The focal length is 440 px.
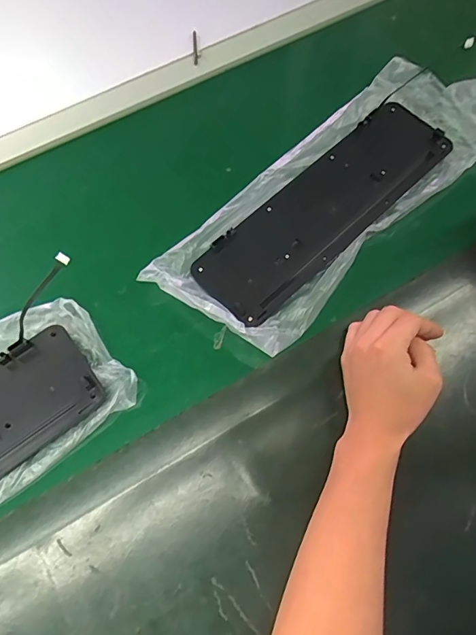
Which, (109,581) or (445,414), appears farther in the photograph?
(445,414)

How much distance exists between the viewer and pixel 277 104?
4.115ft

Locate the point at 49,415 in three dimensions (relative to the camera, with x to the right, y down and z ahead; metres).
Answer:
(-0.194, 0.101, 0.453)

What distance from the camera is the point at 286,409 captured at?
18.51 inches

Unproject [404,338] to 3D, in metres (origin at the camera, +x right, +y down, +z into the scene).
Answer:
(0.157, 0.020, 0.416)

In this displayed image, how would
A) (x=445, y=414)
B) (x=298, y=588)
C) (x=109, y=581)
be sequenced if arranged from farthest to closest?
(x=445, y=414) → (x=109, y=581) → (x=298, y=588)

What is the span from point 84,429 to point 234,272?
234 mm

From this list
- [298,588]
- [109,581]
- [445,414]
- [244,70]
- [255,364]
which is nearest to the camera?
[298,588]

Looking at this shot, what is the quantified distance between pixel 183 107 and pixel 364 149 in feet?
3.76

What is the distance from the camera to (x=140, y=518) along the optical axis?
1.418 ft

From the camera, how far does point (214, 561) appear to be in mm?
424

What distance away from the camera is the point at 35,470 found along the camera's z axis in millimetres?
447

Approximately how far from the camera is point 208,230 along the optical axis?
0.53m

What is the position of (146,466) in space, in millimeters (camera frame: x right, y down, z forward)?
(-94, 153, 456)

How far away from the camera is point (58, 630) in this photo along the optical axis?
0.40m

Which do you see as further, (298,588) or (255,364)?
(255,364)

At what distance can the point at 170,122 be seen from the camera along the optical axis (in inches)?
62.64

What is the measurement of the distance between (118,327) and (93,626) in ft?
0.95

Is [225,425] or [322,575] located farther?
[225,425]

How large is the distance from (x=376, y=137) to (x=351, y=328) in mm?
257

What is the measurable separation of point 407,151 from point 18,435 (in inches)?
21.83

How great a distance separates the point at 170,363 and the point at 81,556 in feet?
0.67

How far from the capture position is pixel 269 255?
0.52m
